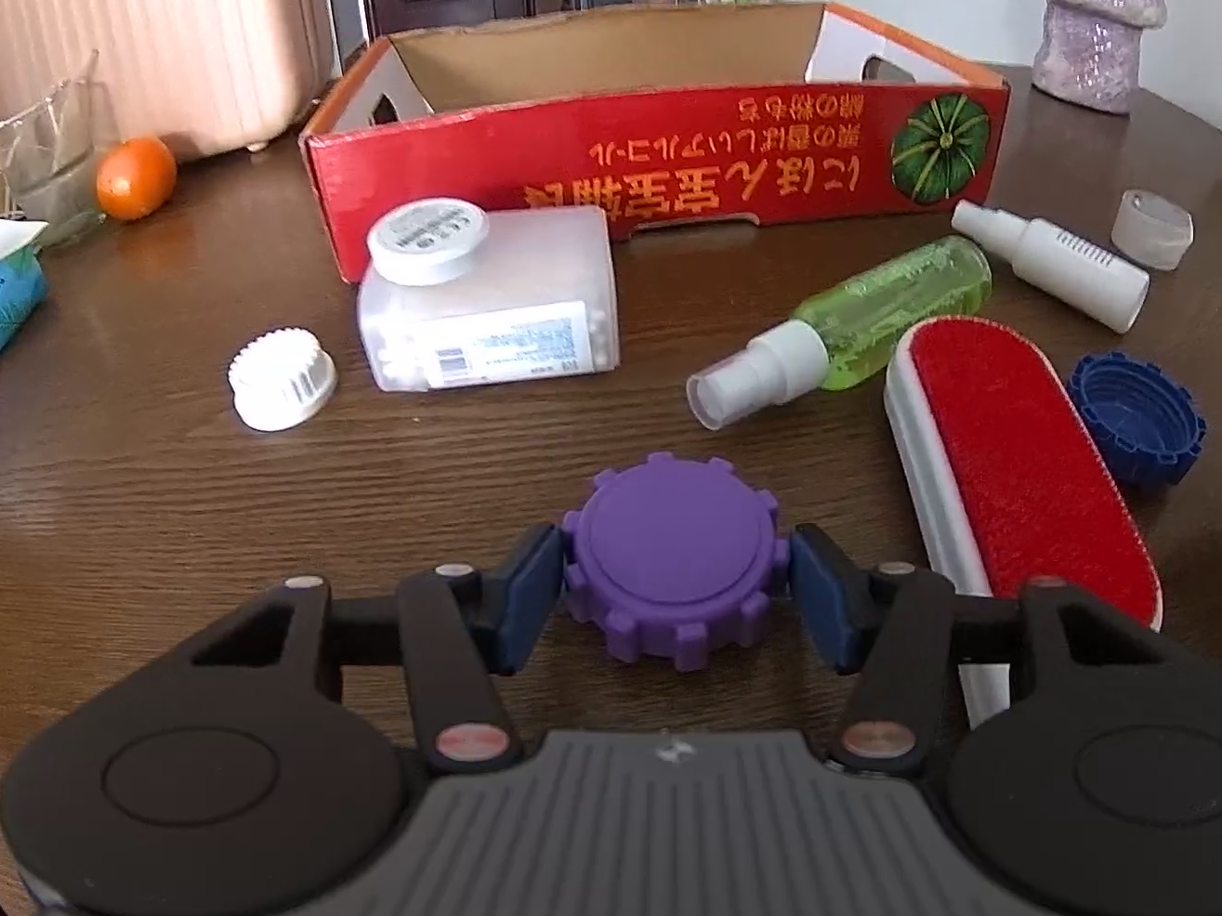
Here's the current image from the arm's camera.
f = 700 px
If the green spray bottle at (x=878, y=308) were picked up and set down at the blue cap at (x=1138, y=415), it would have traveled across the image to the right.
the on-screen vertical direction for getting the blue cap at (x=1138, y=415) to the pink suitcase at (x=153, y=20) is up
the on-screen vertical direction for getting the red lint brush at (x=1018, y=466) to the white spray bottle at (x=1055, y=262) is up
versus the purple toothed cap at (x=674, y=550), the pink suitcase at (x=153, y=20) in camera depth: farther
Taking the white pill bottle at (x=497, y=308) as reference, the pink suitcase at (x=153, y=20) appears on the left side in the photo.
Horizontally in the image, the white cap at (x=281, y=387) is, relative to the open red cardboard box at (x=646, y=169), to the left.
